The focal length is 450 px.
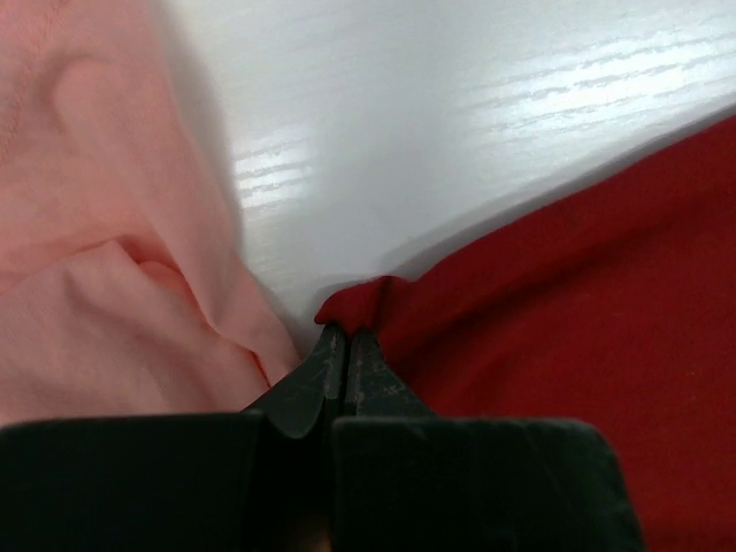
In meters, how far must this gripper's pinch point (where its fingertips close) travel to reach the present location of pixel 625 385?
0.097

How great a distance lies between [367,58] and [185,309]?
0.285 ft

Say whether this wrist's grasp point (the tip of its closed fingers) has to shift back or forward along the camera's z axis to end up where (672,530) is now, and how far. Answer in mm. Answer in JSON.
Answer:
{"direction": "forward", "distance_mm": 27}

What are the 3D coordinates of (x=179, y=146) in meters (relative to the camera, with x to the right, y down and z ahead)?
(-0.048, -0.034, 0.113)

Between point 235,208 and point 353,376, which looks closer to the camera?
point 353,376

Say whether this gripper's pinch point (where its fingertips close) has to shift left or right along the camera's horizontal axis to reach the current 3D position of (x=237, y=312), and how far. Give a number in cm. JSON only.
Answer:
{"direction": "left", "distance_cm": 3.4}

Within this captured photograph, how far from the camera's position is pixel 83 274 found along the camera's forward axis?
117mm

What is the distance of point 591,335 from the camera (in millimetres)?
149

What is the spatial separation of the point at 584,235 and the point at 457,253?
0.127 ft

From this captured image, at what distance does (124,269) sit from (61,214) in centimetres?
2.4

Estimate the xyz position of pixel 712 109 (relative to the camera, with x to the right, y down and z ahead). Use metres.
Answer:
(0.102, -0.052, 0.133)

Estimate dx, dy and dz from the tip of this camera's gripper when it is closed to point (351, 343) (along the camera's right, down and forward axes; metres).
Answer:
(0.000, 0.001, -0.024)

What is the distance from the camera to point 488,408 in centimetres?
15.7

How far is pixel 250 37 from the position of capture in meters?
0.122

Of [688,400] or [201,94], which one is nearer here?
[201,94]

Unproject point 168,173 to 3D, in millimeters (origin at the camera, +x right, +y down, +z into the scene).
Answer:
(-51, -28, 113)

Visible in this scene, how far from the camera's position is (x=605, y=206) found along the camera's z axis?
0.135m

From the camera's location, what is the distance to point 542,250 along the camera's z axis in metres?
0.137

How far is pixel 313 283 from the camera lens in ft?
0.476

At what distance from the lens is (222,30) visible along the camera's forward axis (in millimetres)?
121

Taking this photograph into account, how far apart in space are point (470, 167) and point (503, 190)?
0.013 meters

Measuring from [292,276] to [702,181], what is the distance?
0.417 feet

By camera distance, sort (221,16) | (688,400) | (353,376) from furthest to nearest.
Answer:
1. (688,400)
2. (221,16)
3. (353,376)

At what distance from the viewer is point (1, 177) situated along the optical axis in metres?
0.115

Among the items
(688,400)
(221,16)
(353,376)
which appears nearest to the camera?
(353,376)

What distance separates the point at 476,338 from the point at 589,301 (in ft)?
0.124
